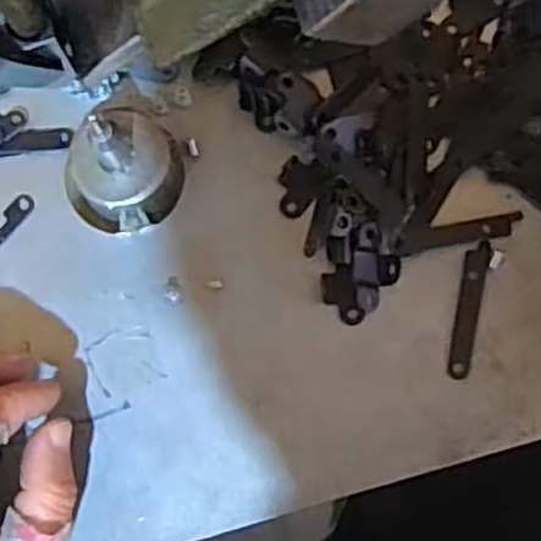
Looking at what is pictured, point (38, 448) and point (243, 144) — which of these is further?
point (243, 144)

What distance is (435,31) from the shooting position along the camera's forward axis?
1.129 feet

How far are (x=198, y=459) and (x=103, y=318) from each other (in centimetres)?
6.9

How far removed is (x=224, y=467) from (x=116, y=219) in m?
0.110

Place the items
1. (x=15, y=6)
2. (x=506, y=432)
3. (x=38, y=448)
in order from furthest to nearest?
1. (x=506, y=432)
2. (x=38, y=448)
3. (x=15, y=6)

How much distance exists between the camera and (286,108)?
1.086 ft

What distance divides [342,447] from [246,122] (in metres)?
0.136

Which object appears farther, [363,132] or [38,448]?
[363,132]

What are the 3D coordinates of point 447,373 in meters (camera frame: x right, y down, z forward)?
(0.069, 0.040, 0.324)

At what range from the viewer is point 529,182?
336 millimetres

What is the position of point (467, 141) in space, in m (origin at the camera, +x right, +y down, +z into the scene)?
(0.077, -0.050, 0.336)

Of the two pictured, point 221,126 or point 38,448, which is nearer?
point 38,448

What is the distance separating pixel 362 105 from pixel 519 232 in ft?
0.259

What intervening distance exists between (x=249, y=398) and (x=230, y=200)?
8.0 cm

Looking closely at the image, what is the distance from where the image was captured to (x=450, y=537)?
47.7cm

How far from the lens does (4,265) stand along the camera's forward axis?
1.098 ft

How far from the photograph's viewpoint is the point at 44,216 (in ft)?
1.103

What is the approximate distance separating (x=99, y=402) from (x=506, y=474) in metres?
0.268

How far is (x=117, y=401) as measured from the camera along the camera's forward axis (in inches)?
12.76

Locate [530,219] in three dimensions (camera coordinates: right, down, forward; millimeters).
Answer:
(101, -19, 333)

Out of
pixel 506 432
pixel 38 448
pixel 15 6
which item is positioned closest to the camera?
pixel 15 6

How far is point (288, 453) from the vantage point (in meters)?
0.320

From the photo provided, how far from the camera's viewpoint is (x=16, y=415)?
0.895 feet
